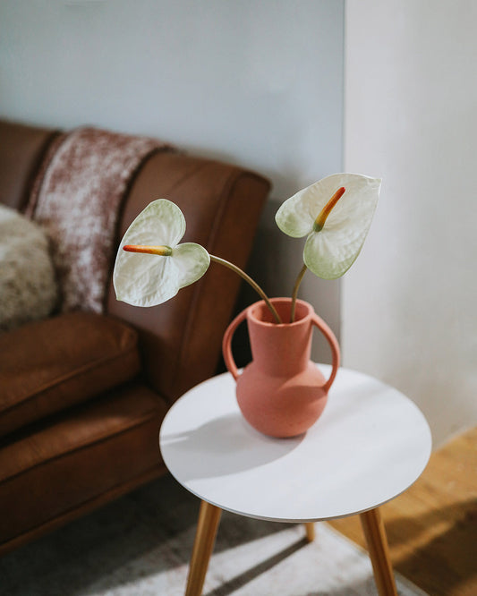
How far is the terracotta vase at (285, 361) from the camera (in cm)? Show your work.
Edge pixels: (280, 297), (280, 438)
Real size ≈ 22.9 cm
Size in the image = 438 - 297 = 141 px
Focal length ≈ 570 px
Distance from the camera = focal length × real size / size in the image = 570 × 22.9 / 141 = 92.6 cm
